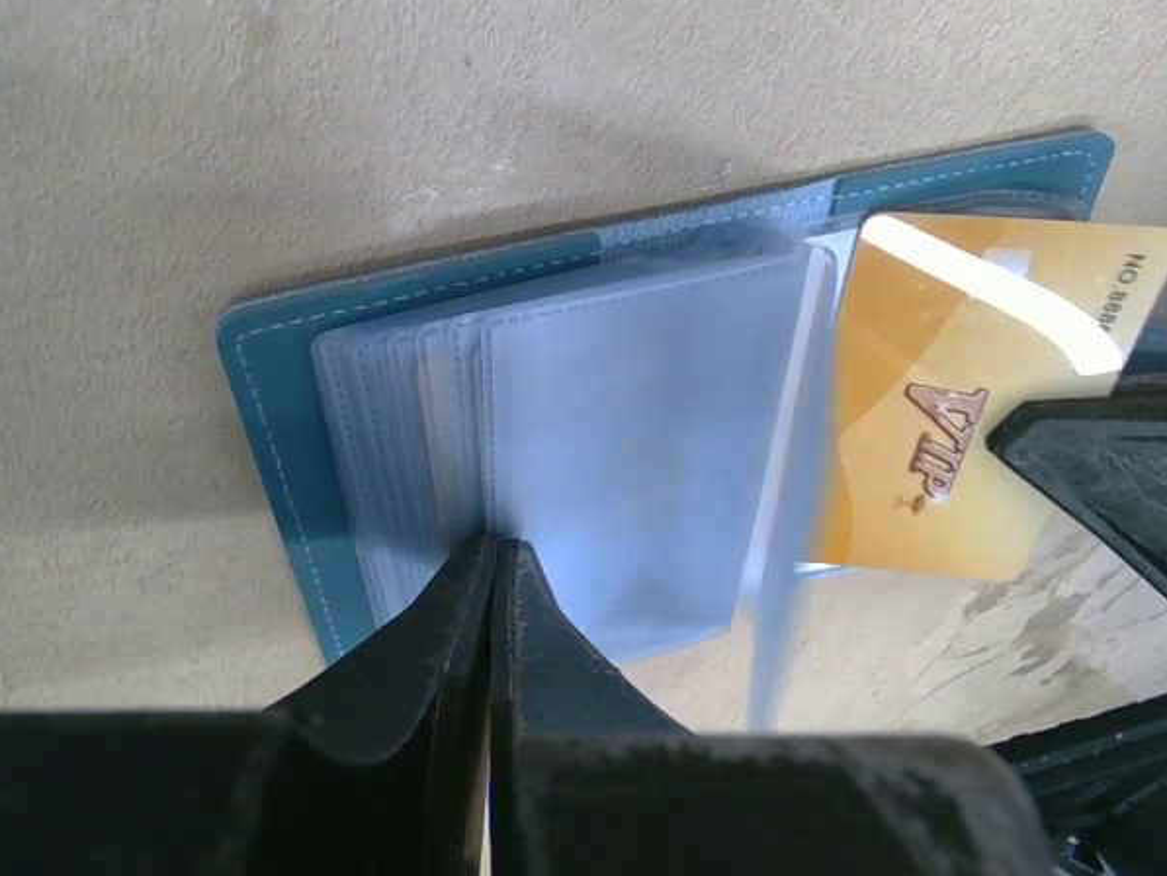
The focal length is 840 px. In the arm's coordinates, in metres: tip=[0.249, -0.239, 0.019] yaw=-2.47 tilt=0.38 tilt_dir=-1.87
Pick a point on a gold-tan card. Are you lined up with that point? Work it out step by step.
Gold-tan card: at (995, 304)
Spot straight below the gripper: (473, 497)
Gap right in the picture ≈ 0.095 m
Gap up in the picture ≈ 0.036 m
Picture right, in the arm's axes = (cos(yaw), sin(yaw)) = (cos(-2.47), sin(-2.47)) = (-0.783, -0.622)
Picture up, in the arm's axes = (-sin(yaw), cos(yaw)) = (0.622, -0.783)
Move = gap right × picture right + gap up × picture up = 0.095 × (-0.783, -0.622) + 0.036 × (0.622, -0.783) = (-0.052, -0.087) m
Target = tip + move = (0.249, -0.239) + (-0.052, -0.087) = (0.197, -0.326) m
Length of the move = √((-0.052)² + (-0.087)²) = 0.101 m
Lined up (within 0.02 m)? 0.101 ≥ 0.02, so no
